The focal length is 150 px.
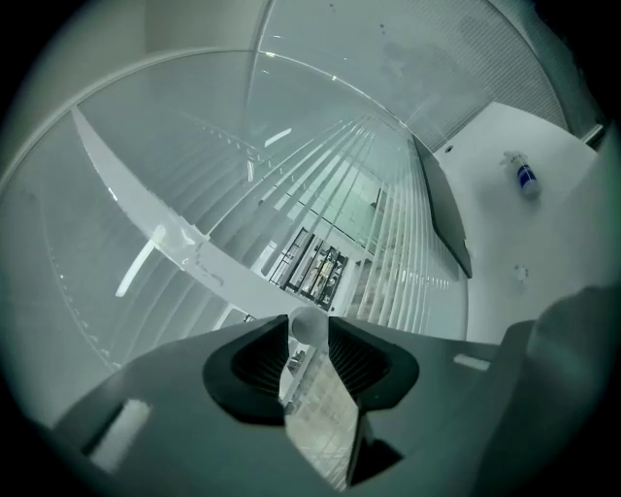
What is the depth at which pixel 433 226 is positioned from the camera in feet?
0.897

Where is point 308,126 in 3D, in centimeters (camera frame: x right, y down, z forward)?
(-0.6, -29.1, 29.7)

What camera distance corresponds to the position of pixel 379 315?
18.1 centimetres

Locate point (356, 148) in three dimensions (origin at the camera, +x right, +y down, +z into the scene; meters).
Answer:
(0.123, -0.263, 0.339)

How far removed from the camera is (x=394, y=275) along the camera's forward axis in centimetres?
22.1

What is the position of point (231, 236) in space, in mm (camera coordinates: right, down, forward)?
(-89, -11, 154)

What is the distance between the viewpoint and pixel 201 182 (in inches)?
6.36

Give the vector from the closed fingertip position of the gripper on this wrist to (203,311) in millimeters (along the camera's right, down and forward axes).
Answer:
(-107, 6, 1)

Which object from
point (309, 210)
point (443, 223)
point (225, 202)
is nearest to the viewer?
point (225, 202)

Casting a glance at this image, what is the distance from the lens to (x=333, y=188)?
0.801 ft

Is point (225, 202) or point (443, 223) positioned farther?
point (443, 223)

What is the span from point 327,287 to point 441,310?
282mm

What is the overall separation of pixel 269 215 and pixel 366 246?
15.1 centimetres

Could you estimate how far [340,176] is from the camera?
0.265 meters

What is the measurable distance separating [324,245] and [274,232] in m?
0.068

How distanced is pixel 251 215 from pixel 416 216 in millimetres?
363

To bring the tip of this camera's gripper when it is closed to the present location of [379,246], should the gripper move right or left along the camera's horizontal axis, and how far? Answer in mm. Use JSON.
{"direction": "right", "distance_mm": 109}

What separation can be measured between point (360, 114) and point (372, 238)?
636 millimetres

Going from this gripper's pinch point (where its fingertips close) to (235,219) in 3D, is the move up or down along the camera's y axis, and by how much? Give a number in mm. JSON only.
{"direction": "up", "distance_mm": 85}

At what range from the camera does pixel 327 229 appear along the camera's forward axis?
20.6 centimetres

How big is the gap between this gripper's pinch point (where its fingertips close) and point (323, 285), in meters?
0.064

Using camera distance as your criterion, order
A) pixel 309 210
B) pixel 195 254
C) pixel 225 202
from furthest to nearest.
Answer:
pixel 309 210 > pixel 225 202 > pixel 195 254

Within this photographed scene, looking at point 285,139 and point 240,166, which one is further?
point 285,139

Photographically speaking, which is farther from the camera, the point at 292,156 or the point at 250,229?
the point at 292,156

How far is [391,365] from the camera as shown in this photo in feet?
0.128

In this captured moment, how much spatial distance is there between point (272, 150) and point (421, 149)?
732mm

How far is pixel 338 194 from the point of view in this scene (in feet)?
0.795
